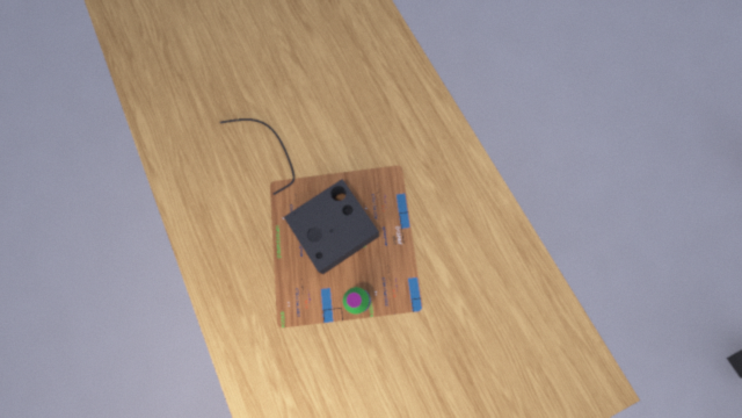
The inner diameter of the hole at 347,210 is 2.6cm.
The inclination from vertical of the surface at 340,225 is 90°.
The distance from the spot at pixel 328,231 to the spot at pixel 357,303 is 19.8cm.
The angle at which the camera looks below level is 76°.
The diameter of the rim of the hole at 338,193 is 3.9cm.
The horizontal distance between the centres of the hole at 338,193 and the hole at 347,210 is 4.7cm.
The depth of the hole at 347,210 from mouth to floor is 3.2cm.
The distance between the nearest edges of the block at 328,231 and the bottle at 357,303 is 7.4cm.
